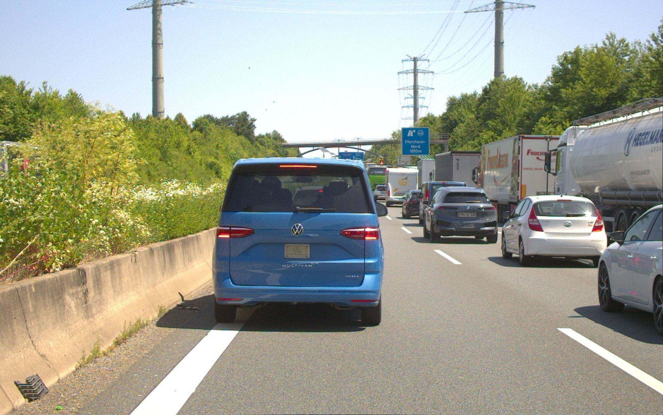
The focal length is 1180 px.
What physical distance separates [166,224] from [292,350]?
452 centimetres

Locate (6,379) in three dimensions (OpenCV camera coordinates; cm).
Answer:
(-216, 118, 793)

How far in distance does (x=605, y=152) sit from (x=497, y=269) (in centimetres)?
1089

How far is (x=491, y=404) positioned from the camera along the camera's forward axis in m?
8.54

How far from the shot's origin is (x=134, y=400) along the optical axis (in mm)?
8513

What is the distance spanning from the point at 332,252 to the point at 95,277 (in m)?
2.64

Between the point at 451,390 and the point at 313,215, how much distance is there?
3678 millimetres

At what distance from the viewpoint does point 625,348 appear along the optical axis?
38.3 ft

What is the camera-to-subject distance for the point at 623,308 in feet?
48.5

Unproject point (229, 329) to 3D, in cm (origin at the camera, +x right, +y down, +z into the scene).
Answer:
(-109, 136, 1288)

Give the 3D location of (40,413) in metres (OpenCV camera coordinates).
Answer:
(-1.93, 1.39, 7.92)

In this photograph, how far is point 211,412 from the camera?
8061 millimetres

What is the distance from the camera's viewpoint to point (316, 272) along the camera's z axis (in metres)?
12.5

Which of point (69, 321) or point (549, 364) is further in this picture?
point (549, 364)

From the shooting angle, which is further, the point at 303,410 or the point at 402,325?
the point at 402,325

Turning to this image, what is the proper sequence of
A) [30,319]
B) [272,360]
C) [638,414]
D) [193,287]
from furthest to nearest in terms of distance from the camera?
[193,287] → [272,360] → [30,319] → [638,414]

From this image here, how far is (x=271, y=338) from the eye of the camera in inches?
486

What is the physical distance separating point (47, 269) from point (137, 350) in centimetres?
149

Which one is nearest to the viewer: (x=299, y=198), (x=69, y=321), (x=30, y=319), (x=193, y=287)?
(x=30, y=319)

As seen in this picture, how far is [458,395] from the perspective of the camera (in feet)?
29.2

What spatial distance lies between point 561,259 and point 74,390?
17.1 metres

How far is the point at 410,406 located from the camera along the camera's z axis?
8409mm

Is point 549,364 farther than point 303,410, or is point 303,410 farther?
point 549,364
